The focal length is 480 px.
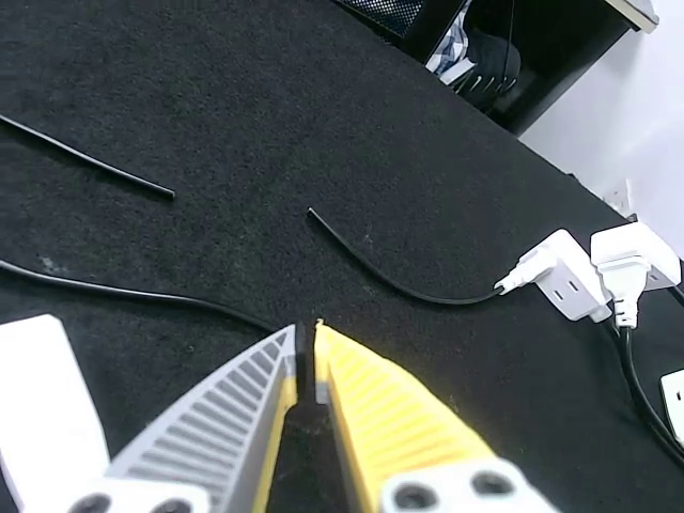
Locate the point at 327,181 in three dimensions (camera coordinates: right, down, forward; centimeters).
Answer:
(-0.2, -3.8, 26.2)

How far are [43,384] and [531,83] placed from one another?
1698mm

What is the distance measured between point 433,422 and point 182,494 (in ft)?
0.157

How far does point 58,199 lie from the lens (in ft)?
0.607

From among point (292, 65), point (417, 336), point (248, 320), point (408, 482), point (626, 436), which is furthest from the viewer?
point (292, 65)

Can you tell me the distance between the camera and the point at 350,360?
0.122m

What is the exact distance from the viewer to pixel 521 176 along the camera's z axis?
0.367 metres

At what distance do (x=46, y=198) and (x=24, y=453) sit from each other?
0.333 feet

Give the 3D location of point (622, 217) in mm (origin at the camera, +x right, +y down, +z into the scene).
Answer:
(243, -28, 407)

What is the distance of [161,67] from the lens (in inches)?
9.87

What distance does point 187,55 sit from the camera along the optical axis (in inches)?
10.44

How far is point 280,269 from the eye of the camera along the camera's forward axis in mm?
215

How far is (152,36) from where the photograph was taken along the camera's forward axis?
260mm

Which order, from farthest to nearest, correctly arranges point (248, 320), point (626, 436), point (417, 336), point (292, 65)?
1. point (292, 65)
2. point (626, 436)
3. point (417, 336)
4. point (248, 320)

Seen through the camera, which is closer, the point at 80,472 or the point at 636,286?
the point at 80,472

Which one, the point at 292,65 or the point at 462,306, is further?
the point at 292,65

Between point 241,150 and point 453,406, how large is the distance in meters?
0.159

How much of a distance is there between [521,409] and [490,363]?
0.025 metres

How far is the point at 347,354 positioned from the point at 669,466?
0.246m

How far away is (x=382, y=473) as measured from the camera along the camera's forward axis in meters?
0.083

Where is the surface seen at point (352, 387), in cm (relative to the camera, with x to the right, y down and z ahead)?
(0.5, 3.1, 11.1)

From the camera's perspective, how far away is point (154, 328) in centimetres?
17.5

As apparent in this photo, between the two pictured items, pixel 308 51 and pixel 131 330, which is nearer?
pixel 131 330
